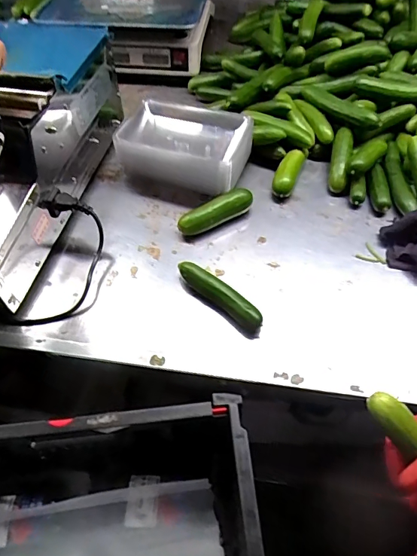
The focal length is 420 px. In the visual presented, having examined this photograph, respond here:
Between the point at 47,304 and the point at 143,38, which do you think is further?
the point at 143,38

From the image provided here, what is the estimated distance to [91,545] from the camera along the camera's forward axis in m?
0.524

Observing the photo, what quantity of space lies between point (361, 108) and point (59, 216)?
514mm

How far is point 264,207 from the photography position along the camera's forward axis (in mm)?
654

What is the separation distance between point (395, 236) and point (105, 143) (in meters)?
0.507

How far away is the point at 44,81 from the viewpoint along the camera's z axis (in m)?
0.562

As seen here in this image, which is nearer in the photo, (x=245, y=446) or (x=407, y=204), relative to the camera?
(x=245, y=446)

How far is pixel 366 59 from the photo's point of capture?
73.1 cm

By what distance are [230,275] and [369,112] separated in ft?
1.208

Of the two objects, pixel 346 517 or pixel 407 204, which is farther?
pixel 346 517

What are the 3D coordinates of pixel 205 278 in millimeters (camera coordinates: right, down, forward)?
(-4, 0, 550)

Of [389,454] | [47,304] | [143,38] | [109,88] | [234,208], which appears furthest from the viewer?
[143,38]

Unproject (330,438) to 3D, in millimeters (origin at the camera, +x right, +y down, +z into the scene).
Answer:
(267, 349, 909)

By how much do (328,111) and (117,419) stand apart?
59.2 centimetres

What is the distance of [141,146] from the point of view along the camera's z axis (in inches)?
25.52

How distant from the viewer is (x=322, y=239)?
0.620 m

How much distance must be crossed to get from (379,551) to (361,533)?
4.8 centimetres

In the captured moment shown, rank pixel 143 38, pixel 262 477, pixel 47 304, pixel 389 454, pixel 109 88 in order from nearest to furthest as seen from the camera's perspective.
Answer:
1. pixel 389 454
2. pixel 47 304
3. pixel 109 88
4. pixel 143 38
5. pixel 262 477

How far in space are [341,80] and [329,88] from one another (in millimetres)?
23

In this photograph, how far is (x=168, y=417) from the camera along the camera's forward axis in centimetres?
45.5

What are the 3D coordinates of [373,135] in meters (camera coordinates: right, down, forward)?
(0.276, -0.238, 0.696)

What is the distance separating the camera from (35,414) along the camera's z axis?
792 millimetres

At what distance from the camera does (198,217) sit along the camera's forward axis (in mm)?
602
